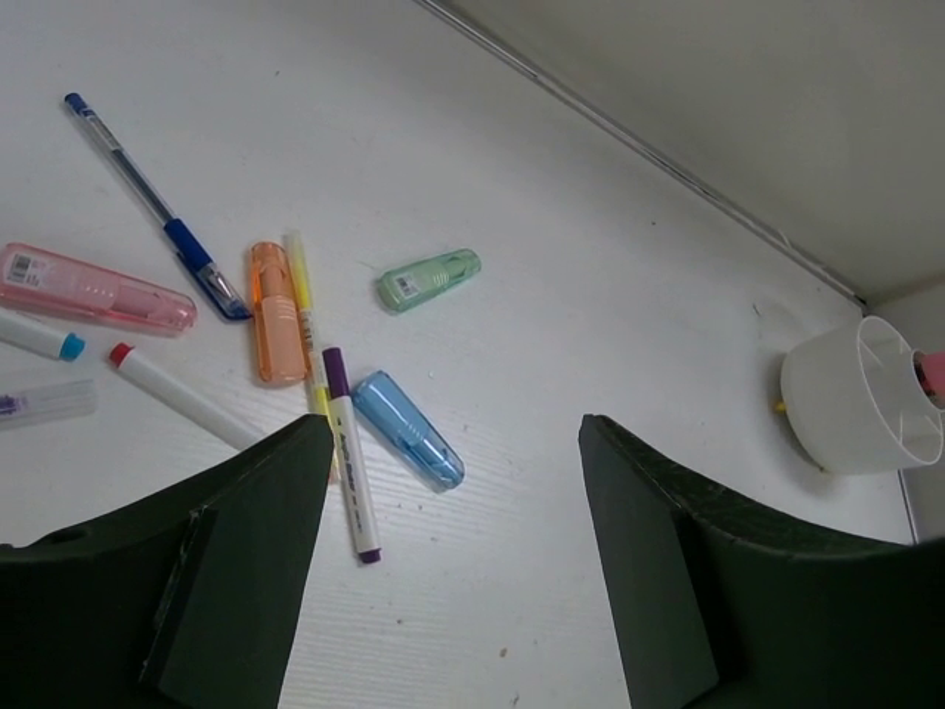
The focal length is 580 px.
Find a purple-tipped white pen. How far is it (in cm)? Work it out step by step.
Position in the image: (356, 488)
Opposite edges: (327, 348), (371, 562)
Apparent size = √((371 - 327)² + (562 - 348)²) = 218 px
Real size ≈ 12.1 cm
Depth = focal length · real size / apparent size = 580 · 12.1 / 218 = 32.2 cm
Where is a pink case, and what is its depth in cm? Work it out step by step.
Position in the image: (47, 281)
Opposite edges: (91, 318), (101, 268)
Apparent size = √((101 - 91)² + (318 - 268)²) = 51 px
Real size ≈ 2.5 cm
Depth = focal length · real size / apparent size = 580 · 2.5 / 51 = 28.4 cm
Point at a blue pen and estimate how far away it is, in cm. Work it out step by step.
Position in the image: (198, 262)
Opposite edges: (71, 93), (240, 319)
Apparent size = √((240 - 71)² + (319 - 93)²) = 282 px
Real size ≈ 14.7 cm
Depth = focal length · real size / apparent size = 580 · 14.7 / 282 = 30.2 cm
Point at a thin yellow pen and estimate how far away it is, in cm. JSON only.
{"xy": [316, 384], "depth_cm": 32.4}
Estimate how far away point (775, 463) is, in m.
0.56
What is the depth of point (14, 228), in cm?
27.2
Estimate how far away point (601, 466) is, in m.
0.12
